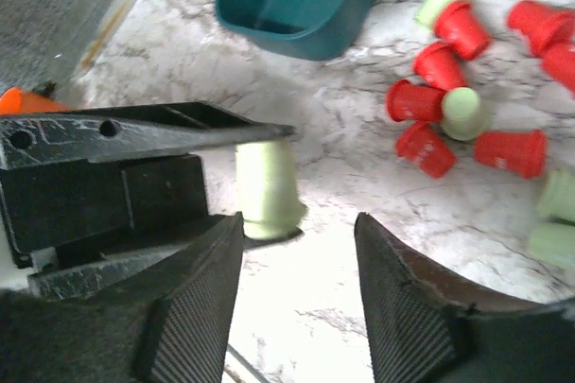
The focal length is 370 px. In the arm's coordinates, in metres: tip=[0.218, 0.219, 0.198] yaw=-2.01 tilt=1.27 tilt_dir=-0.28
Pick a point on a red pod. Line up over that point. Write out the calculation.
Red pod: at (459, 26)
Going straight down, the gripper lands at: (404, 271)
Error right in the picture ≈ 0.073 m
Error up in the picture ≈ 0.187 m
Picture right, in the arm's axes = (cos(yaw), sin(yaw)) = (cos(-2.01), sin(-2.01)) = (-0.425, -0.905)
Picture up, in the arm's axes = (-sin(yaw), cos(yaw)) = (0.905, -0.425)
Move = error right * picture right + error up * picture up = 0.073 * (-0.425, -0.905) + 0.187 * (0.905, -0.425) = (0.138, -0.146) m
Goal = tip + move = (0.218, 0.219) + (0.138, -0.146) = (0.356, 0.073) m
Distance to move = sqrt(0.138^2 + (-0.146)^2) = 0.201 m
Lined up already (within 0.02 m)? 0.201 >= 0.02, so no
